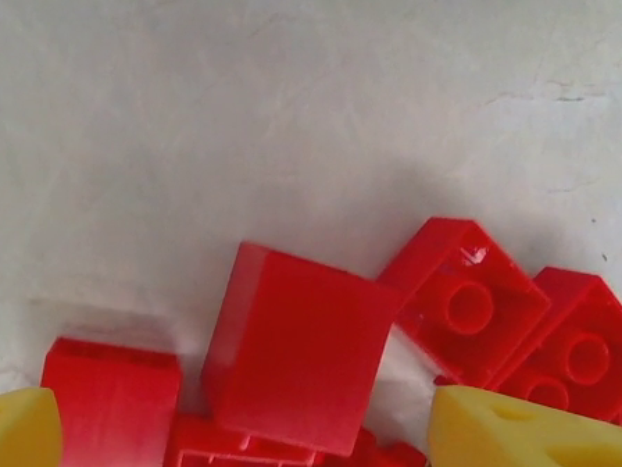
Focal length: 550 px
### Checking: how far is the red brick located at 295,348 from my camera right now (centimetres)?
About 11.7 cm

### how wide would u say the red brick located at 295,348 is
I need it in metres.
About 0.039 m

